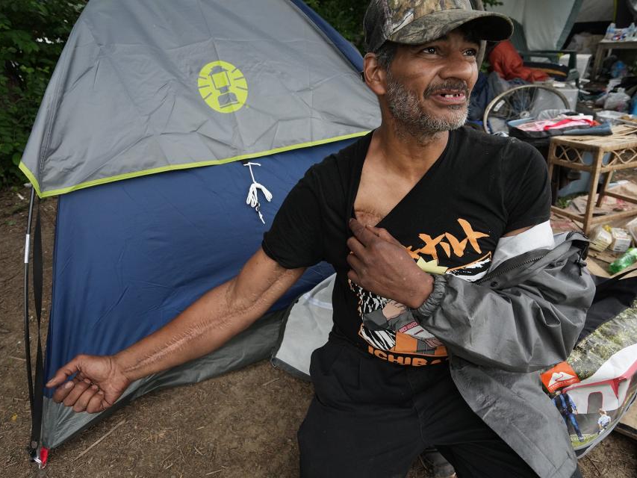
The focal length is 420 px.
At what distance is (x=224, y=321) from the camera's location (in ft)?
4.82

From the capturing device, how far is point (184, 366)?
228 centimetres

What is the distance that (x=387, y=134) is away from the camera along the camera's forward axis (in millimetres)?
1350

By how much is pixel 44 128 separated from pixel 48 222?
231 centimetres

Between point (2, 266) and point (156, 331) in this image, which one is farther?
point (2, 266)

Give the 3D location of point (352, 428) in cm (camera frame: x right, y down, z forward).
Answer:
(11, 61, 136)

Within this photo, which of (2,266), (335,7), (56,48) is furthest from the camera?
(335,7)

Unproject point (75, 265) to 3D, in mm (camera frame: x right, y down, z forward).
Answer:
(-1128, 123, 1991)

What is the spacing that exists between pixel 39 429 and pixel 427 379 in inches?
66.0

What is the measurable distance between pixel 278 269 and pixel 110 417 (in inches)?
54.3

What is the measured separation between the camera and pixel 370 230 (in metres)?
1.16

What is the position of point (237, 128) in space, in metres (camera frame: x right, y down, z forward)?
(-0.43, -0.58, 2.26)

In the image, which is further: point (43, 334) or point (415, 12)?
point (43, 334)

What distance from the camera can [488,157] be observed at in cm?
126

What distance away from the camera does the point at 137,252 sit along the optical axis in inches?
82.9

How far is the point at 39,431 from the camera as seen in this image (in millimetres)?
1857

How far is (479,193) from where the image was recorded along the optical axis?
1230 millimetres

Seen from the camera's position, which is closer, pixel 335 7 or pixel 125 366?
pixel 125 366

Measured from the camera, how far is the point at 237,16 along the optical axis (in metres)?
2.37

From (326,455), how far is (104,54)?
6.55 feet

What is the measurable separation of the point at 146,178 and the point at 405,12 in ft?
4.78

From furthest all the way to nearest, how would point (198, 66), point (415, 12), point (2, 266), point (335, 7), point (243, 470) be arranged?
1. point (335, 7)
2. point (2, 266)
3. point (198, 66)
4. point (243, 470)
5. point (415, 12)

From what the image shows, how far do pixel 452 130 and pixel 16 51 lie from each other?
4267mm
